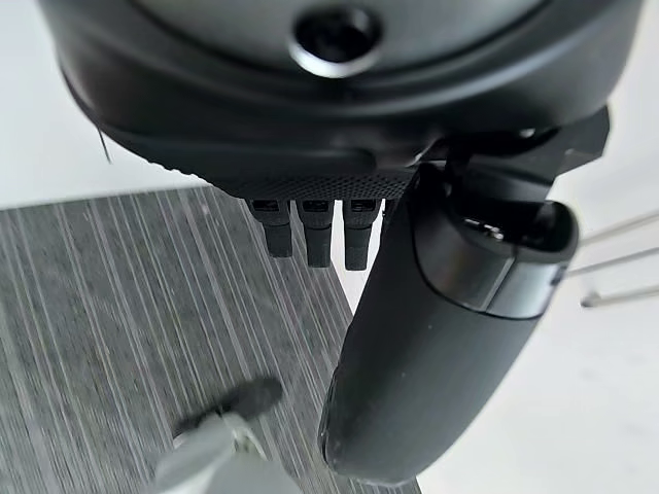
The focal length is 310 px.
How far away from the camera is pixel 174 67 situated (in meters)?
0.045

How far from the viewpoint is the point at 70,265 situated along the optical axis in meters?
0.486

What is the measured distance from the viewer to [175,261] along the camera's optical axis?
21.84 inches

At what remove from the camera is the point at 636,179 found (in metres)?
0.265

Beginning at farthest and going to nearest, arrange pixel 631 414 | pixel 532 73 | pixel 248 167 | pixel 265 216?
pixel 631 414 > pixel 265 216 > pixel 248 167 > pixel 532 73

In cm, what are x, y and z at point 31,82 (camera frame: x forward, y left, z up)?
(31.4, 32.3, 18.1)

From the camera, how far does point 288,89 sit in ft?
0.157

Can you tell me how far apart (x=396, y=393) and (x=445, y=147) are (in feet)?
0.193

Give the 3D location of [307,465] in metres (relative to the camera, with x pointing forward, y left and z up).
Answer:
(0.584, 0.070, -0.389)

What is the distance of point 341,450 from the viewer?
0.097m

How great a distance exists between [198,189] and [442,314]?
0.635 meters

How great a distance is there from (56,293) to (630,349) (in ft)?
2.418

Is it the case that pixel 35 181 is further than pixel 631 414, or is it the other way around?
pixel 35 181

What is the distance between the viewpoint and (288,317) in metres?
0.632

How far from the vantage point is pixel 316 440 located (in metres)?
0.602

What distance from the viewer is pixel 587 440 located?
35.9 cm

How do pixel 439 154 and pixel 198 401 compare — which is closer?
pixel 439 154

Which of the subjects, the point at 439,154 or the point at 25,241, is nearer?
the point at 439,154

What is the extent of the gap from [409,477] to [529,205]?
87 mm

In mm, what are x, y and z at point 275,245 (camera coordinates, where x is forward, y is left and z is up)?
(172, 38, 7)

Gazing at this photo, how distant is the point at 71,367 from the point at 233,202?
1.218ft

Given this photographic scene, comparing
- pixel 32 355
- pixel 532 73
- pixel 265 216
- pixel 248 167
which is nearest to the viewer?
pixel 532 73

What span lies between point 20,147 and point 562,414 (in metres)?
0.751
